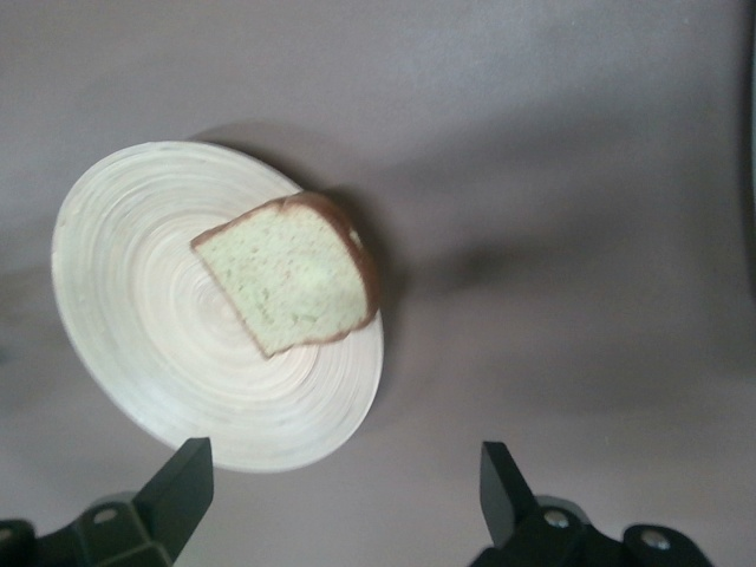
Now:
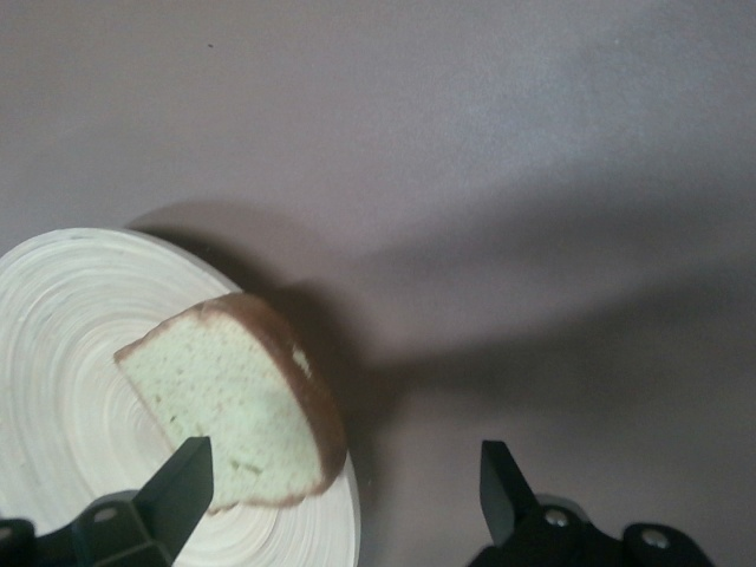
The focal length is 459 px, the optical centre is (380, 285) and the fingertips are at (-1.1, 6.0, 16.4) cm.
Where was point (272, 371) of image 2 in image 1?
[337, 244]
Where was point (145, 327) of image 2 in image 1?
[213, 221]
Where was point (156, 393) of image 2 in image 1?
[228, 269]
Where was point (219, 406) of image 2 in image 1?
[287, 274]
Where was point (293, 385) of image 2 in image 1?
[351, 253]
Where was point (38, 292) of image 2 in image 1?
[121, 193]
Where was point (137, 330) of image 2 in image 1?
[204, 223]
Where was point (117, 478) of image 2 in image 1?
[182, 344]
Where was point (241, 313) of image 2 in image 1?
[315, 204]
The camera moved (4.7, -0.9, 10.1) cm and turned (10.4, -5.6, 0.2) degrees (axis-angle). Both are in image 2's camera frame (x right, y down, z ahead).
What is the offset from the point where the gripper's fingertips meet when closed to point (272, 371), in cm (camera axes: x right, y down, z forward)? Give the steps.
Same point in image 1: (337, 244)
Lens distortion: small
With the camera's turn undone = (337, 244) rotated by (-10.4, 5.6, -0.2) degrees = (382, 328)
Disparity in x = 382 − 272 = 110 px
Pixels from centre = 382 − 380 = 2 px
Depth = (focal length × move right − pixels from centre × move ahead) ÷ disparity = (459 × 4.7 − 2 × 10.1) ÷ 110 = (2157.3 − 20.2) ÷ 110 = 2137.1 ÷ 110 = 19.4 cm
Right of the camera = (x − centre x) × depth ÷ focal length = (272 − 380) × 19.4 ÷ 459 = -4.6 cm
Down from the camera = (y − centre y) × depth ÷ focal length = (371 − 285) × 19.4 ÷ 459 = 3.6 cm
Offset = (right, down, depth) − fingertips = (-4.6, 3.6, 19.4) − (-1.1, 6.0, 16.4) = (-3.5, -2.4, 3.0) cm
Between the fingers? no
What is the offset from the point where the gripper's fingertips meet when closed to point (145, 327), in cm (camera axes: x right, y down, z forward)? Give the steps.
Same point in image 1: (213, 221)
Lens distortion: small
With the camera's turn undone = (213, 221) rotated by (-10.4, 5.6, -0.2) degrees = (263, 306)
Disparity in x = 263 − 145 = 118 px
Pixels from centre = 263 − 380 = -117 px
Depth = (focal length × move right − pixels from centre × move ahead) ÷ disparity = (459 × 4.7 − (-117) × 10.1) ÷ 118 = (2157.3 − (-1181.7)) ÷ 118 = 3339 ÷ 118 = 28.3 cm
Right of the camera = (x − centre x) × depth ÷ focal length = (145 − 380) × 28.3 ÷ 459 = -14.5 cm
Down from the camera = (y − centre y) × depth ÷ focal length = (327 − 285) × 28.3 ÷ 459 = 2.6 cm
Offset = (right, down, depth) − fingertips = (-14.5, 2.6, 28.3) − (-1.1, 6.0, 16.4) = (-13.4, -3.4, 11.9) cm
Between the fingers? no
